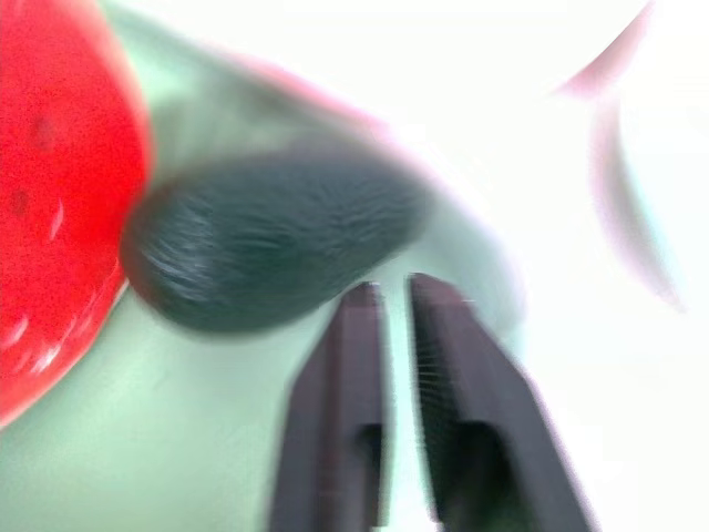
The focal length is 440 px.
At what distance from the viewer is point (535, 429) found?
0.193 ft

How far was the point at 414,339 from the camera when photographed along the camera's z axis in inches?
3.31

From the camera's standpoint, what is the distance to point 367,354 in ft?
0.22

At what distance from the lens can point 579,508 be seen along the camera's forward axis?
54 millimetres

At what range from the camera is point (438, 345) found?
0.07 m

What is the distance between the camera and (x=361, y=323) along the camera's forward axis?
2.86 inches

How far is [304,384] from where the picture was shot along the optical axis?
0.07m

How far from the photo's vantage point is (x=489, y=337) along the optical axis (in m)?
0.07
